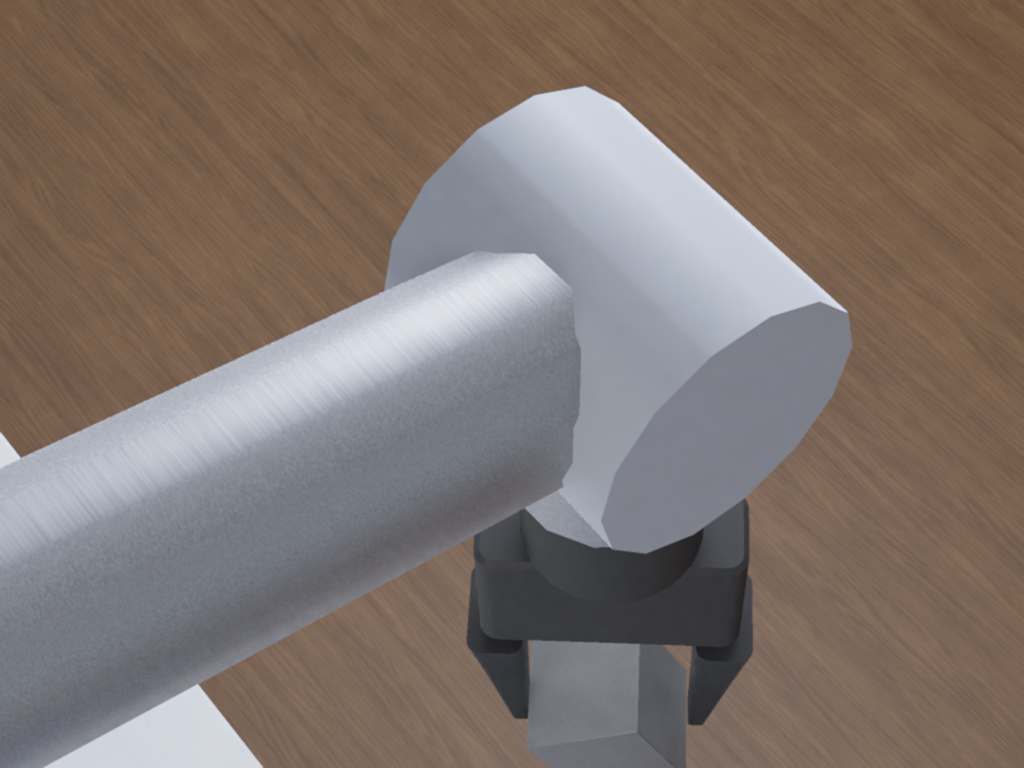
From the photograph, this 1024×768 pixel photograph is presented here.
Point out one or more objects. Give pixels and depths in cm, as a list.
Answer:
- cube (606,705): 78.1 cm

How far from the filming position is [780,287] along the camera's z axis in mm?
549

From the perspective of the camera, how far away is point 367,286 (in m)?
2.226

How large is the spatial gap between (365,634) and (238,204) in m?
0.545

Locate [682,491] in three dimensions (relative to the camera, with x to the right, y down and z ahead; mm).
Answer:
(46, 29, 576)

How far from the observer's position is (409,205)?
228.8 cm

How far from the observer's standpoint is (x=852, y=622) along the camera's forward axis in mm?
1993

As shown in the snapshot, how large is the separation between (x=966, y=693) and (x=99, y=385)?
35.52 inches

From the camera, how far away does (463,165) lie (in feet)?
1.878

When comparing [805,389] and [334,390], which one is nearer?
[334,390]

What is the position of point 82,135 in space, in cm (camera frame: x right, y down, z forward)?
(-47.3, -27.4, 235.1)

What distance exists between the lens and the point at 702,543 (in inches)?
26.97

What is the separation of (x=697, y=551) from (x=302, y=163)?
1697 mm

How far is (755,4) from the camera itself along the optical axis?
96.62 inches

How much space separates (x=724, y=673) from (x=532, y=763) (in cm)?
119.5

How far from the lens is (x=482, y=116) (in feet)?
7.744

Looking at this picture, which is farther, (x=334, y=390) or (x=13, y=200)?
(x=13, y=200)

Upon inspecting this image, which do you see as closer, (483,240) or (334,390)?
(334,390)
